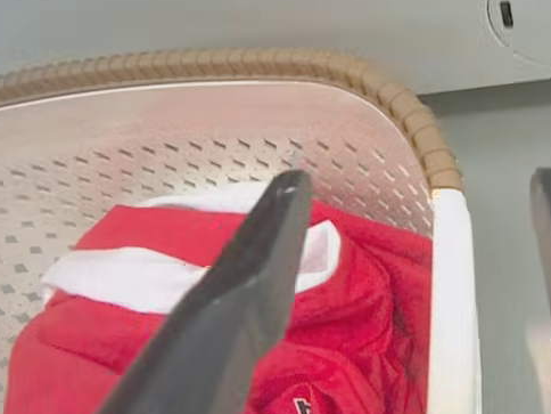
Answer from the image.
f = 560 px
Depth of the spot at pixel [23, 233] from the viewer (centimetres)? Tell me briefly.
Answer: Looks like 34.6 centimetres.
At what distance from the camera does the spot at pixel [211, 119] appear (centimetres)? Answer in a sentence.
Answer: It's about 26.8 centimetres away.
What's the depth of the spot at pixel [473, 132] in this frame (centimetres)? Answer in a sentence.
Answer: The spot at pixel [473, 132] sits about 31.5 centimetres away.
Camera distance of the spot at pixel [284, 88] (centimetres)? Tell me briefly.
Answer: Close to 23.8 centimetres.
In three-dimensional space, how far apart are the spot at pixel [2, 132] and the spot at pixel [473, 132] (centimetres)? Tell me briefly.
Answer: Straight line: 24.0 centimetres.
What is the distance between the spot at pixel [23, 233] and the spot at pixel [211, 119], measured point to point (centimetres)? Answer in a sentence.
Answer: It comes to 13.8 centimetres.
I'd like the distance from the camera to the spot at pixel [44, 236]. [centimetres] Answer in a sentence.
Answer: It's about 35.0 centimetres away.
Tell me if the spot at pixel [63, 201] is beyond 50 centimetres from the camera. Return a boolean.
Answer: False
